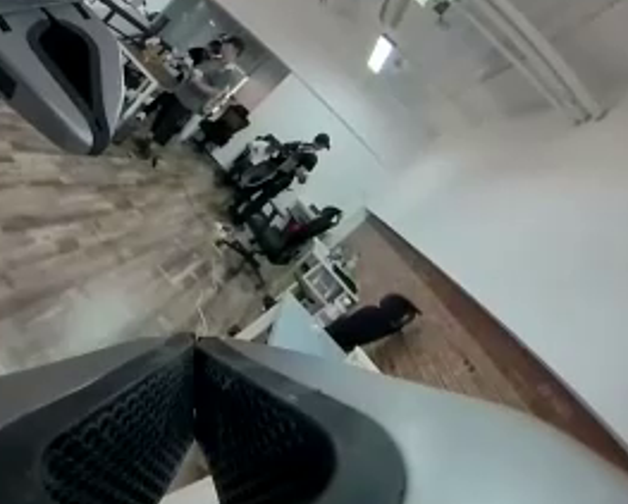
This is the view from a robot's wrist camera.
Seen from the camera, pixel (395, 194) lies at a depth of 5.10 metres.
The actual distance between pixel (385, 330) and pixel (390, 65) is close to 3.67 metres.
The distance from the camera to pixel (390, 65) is 4.53 metres.
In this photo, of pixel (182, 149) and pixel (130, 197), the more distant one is pixel (182, 149).
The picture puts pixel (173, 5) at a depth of 4.48 metres.
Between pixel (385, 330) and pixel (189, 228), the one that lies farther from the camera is pixel (189, 228).
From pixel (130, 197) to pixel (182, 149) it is 2.56 metres.
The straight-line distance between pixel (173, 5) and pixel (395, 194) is 4.45 metres.
